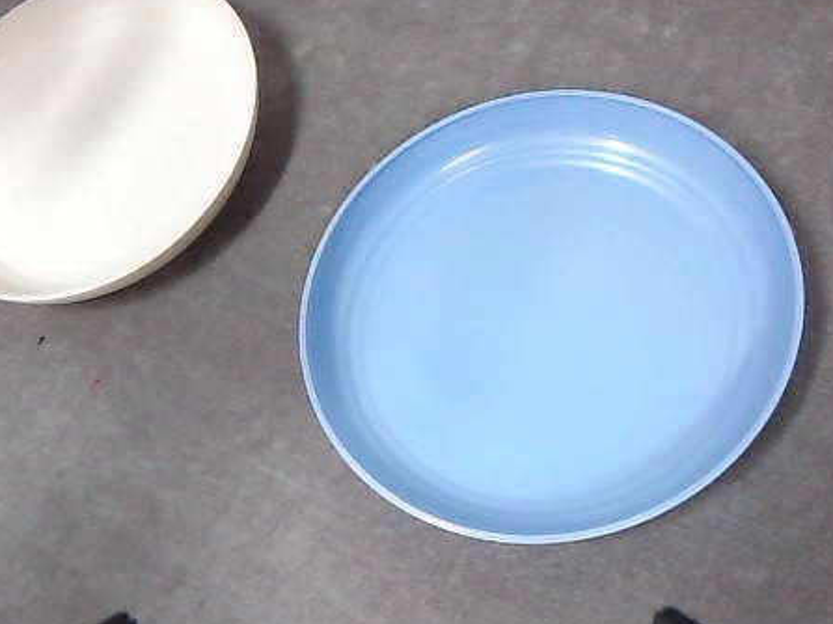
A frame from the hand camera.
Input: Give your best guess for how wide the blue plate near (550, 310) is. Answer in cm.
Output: roughly 20.0 cm
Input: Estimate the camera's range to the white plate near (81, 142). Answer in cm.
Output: roughly 44.7 cm
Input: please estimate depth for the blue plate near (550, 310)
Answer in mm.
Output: roughly 359 mm
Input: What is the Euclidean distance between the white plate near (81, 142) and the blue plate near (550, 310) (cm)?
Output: roughly 26.9 cm
